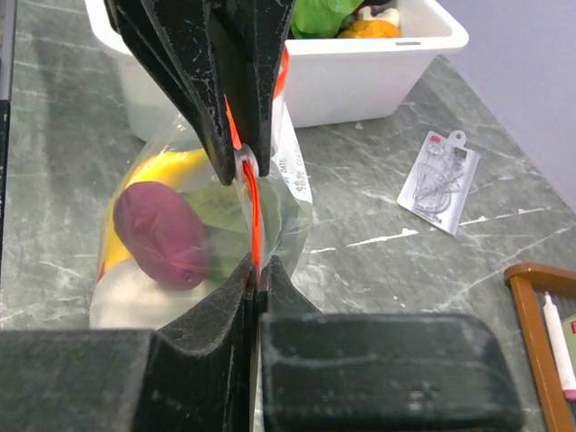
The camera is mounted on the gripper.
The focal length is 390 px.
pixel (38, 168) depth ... 39.6 cm
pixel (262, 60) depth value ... 13.3 cm
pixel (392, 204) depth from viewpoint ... 49.0 cm
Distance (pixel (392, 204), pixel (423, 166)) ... 9.4 cm
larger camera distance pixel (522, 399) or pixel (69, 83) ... pixel (69, 83)
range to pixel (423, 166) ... 54.1 cm
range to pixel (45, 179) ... 39.1 cm
